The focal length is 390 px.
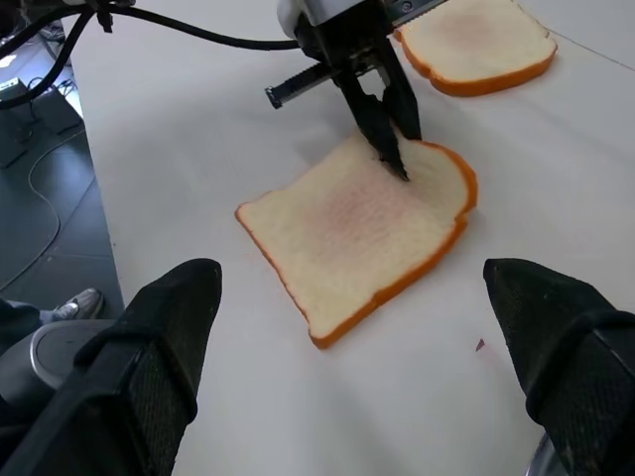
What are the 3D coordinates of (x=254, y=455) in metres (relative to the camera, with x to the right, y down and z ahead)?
(-0.027, 0.100, 0.182)

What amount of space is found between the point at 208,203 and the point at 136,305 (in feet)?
0.670

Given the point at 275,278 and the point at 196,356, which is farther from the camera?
the point at 275,278

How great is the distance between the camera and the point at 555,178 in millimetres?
233

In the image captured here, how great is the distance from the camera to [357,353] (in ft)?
0.649

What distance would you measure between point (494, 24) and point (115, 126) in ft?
1.077

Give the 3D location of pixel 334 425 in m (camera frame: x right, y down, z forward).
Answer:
(0.010, 0.086, 0.183)

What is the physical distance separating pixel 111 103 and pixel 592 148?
39.0 centimetres

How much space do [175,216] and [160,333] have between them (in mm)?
218

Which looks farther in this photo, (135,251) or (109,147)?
(109,147)

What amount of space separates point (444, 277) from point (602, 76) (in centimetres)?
20.2

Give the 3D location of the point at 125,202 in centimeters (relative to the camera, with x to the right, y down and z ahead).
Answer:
(-13.7, -2.8, 28.8)

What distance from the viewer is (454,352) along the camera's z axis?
0.624 feet

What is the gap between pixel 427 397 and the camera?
18.3 cm

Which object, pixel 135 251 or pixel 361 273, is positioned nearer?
pixel 361 273

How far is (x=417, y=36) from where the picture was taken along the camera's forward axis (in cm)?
31.6

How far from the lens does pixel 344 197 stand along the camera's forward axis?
0.239 metres

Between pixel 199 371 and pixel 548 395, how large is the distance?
2.75 inches

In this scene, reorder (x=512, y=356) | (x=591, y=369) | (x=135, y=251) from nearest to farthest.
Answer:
(x=591, y=369)
(x=512, y=356)
(x=135, y=251)

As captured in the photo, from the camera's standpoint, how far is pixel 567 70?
0.934 feet

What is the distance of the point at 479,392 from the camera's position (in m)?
0.180

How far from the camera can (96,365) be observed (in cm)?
6.1

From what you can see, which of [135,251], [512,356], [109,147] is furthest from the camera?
[109,147]
